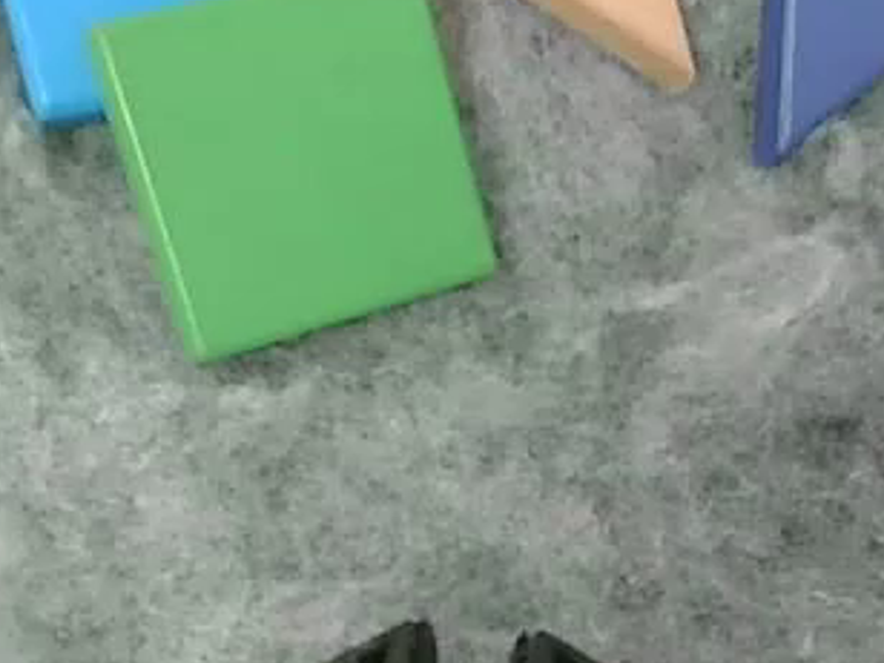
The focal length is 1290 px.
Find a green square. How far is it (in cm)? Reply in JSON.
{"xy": [285, 119], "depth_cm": 13.8}
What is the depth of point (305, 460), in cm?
14.5
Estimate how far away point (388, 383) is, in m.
0.148
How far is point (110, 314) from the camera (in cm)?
14.3
